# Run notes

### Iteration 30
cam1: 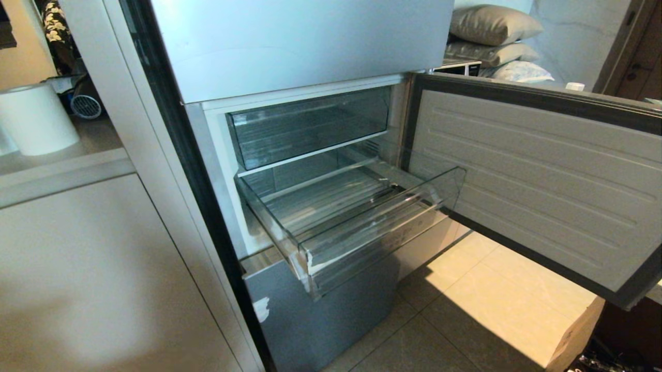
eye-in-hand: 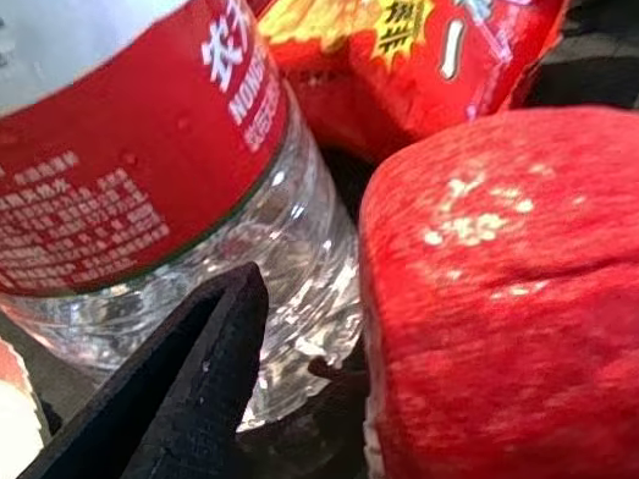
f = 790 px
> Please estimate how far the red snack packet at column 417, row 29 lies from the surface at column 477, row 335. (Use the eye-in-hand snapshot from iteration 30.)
approximately 10.6 cm
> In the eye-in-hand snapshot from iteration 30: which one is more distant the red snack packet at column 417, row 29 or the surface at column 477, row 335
the red snack packet at column 417, row 29

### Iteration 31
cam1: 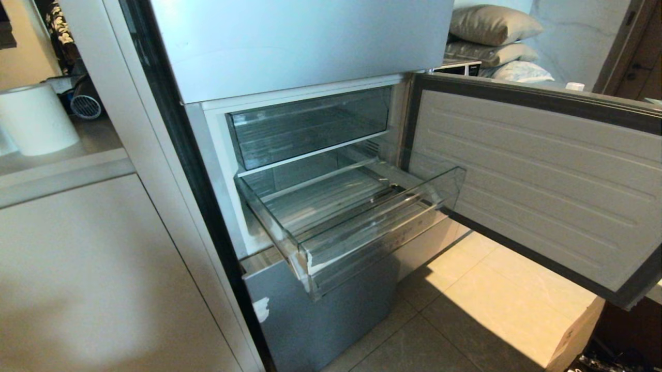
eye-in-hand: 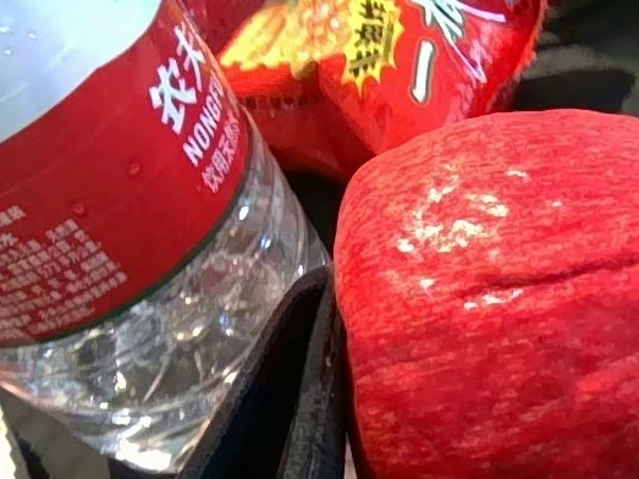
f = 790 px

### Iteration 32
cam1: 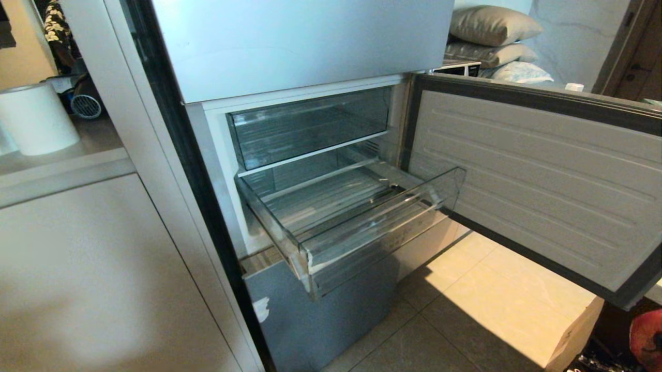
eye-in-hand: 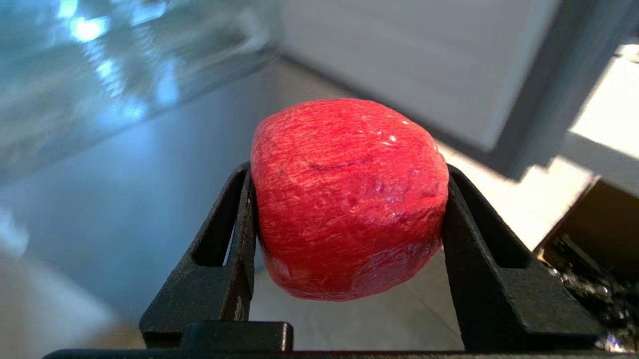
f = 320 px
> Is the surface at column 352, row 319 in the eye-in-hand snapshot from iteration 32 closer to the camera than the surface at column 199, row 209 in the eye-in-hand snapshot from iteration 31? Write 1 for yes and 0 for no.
0
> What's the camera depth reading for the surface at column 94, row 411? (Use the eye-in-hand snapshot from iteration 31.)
approximately 15.8 cm
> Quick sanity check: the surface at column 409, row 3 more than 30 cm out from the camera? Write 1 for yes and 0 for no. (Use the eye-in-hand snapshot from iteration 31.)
0
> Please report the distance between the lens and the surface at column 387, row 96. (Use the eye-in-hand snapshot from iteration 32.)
approximately 43.2 cm
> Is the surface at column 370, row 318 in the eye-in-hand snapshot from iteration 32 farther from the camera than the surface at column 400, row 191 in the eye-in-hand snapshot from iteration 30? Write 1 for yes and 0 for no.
1
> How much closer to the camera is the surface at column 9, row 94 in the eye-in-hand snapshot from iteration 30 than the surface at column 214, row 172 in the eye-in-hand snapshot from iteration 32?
67.6 cm
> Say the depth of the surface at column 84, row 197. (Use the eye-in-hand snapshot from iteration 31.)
approximately 12.2 cm
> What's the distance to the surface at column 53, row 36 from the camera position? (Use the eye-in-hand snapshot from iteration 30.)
approximately 11.1 cm
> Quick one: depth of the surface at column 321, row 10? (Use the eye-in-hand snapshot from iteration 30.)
approximately 20.6 cm
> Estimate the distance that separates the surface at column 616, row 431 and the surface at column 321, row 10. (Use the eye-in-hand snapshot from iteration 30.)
approximately 14.2 cm
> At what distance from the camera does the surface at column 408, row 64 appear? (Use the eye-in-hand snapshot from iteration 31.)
approximately 18.5 cm
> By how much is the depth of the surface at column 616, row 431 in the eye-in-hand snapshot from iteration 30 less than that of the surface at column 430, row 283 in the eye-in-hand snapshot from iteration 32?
103.2 cm
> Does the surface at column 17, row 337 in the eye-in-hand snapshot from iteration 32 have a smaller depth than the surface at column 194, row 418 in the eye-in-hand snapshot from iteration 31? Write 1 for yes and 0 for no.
0
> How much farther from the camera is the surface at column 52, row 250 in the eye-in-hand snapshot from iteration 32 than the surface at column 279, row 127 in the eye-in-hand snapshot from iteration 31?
42.4 cm
